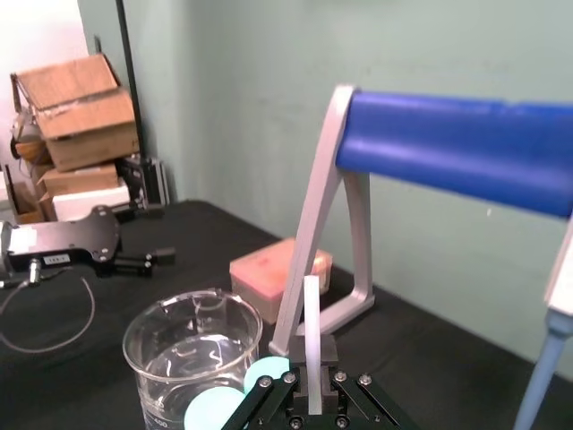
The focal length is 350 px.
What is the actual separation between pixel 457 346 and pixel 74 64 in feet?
5.763

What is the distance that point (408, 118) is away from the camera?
28.0 cm

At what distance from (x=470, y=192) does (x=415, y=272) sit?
1.852 feet

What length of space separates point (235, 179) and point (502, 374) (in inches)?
40.01

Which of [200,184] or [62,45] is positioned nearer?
[200,184]

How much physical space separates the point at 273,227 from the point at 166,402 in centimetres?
93.8

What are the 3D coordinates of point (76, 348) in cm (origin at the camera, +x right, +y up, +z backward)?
(-24.0, -14.3, -39.3)

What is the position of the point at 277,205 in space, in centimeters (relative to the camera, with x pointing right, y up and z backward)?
(-4.0, 4.7, -110.2)

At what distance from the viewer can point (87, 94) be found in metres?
1.526

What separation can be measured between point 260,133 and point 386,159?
0.810 metres

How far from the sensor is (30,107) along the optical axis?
146.5 centimetres

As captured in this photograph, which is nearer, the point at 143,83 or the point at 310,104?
the point at 310,104

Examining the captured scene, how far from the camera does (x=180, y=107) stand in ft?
4.593

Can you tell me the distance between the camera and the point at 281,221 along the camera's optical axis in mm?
1109

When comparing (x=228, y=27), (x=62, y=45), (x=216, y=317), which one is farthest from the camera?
(x=62, y=45)

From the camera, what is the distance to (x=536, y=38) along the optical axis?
0.508m

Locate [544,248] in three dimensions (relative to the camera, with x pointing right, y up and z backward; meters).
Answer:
(0.418, -0.046, -0.574)

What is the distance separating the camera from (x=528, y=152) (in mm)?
224

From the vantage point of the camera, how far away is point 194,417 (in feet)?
0.585

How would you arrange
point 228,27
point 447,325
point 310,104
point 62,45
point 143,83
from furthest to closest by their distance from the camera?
point 62,45
point 143,83
point 228,27
point 310,104
point 447,325

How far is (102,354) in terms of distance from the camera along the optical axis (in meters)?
0.384

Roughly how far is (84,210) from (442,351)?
5.219 ft

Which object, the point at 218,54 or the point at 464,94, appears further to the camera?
the point at 218,54
